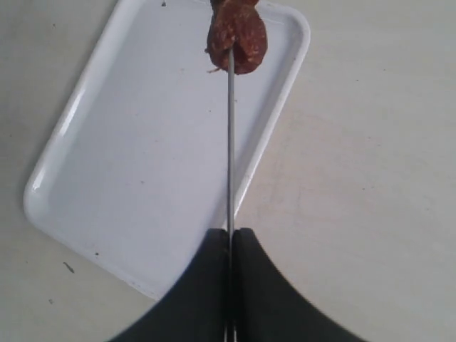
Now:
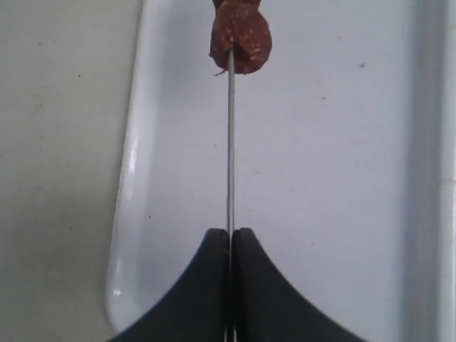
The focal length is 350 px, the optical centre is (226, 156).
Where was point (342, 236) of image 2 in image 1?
[188, 194]
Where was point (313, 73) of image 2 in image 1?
[208, 95]
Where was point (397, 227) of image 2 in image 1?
[217, 196]
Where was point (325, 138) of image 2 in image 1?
[200, 136]
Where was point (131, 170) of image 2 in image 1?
[71, 112]
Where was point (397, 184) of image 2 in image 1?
[225, 173]
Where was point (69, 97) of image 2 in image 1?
[39, 41]
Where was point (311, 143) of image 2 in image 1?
[192, 136]
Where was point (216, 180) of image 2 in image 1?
[128, 139]
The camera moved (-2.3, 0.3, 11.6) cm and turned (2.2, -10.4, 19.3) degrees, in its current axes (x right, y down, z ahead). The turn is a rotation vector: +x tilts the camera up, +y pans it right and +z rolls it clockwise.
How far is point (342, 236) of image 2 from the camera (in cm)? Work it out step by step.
Match in image 1: (188, 194)
Lens distortion: small
With the camera's turn undone = (188, 194) rotated by (-2.2, 10.4, -19.3) degrees = (268, 207)
Shift in x = 268 - 342 = -74 px
Pixels from centre = 268 - 226 = 42 px
Depth = (focal length * move right - pixels from centre * move ahead) / shift = (350 * (-2.3) - 42 * 11.6) / (-74) = (-805 - 487.2) / (-74) = -1292.2 / (-74) = 17.5 cm
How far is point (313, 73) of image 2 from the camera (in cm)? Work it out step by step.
Match in image 1: (208, 95)
Lens distortion: small
With the camera's turn undone = (208, 95) rotated by (-2.2, 10.4, -19.3) degrees = (254, 107)
Shift in x = 254 - 313 = -59 px
Pixels from centre = 254 - 226 = 28 px
Depth = (focal length * move right - pixels from centre * move ahead) / shift = (350 * (-2.3) - 28 * 11.6) / (-59) = (-805 - 324.8) / (-59) = -1129.8 / (-59) = 19.1 cm
